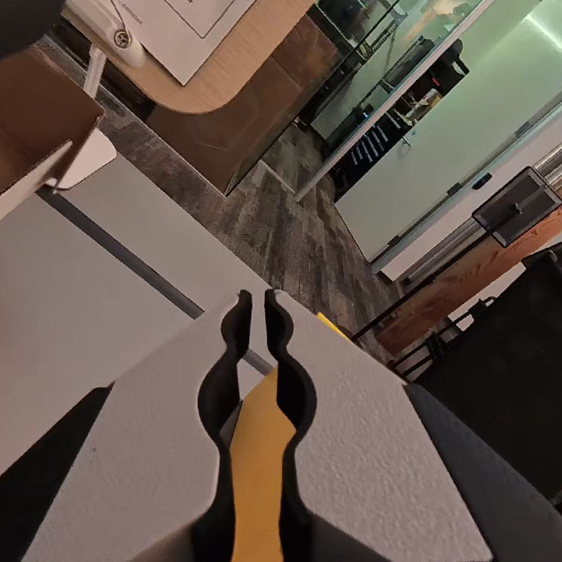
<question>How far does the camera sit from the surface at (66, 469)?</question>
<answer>7.4 cm.</answer>
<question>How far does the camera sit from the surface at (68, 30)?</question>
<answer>265.6 cm.</answer>
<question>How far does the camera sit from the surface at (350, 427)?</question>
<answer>8.4 cm.</answer>
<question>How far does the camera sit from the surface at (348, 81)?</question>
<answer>493.7 cm.</answer>
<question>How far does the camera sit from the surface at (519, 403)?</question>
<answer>88.1 cm.</answer>
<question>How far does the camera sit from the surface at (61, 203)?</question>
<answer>41.2 cm.</answer>
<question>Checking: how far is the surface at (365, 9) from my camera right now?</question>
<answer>500.1 cm.</answer>
